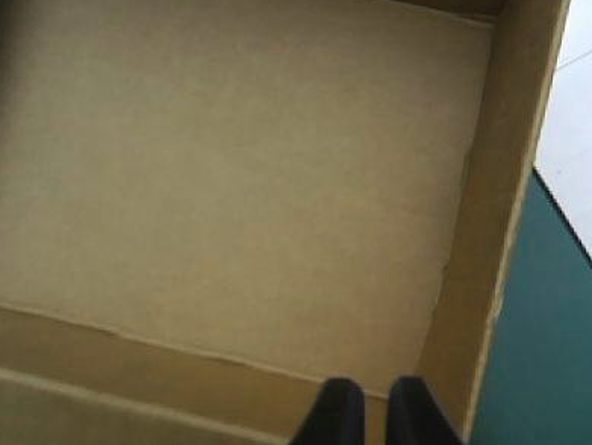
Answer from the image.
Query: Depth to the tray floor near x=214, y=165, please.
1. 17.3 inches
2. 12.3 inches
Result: 2
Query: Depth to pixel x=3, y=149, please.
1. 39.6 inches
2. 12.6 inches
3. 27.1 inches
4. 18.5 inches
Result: 2
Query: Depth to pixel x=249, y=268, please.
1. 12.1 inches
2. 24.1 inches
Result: 1
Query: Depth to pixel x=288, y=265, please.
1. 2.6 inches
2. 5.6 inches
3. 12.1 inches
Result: 3
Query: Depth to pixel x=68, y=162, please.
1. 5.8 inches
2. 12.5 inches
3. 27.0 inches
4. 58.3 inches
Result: 2
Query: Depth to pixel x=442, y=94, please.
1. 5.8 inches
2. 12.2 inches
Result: 2
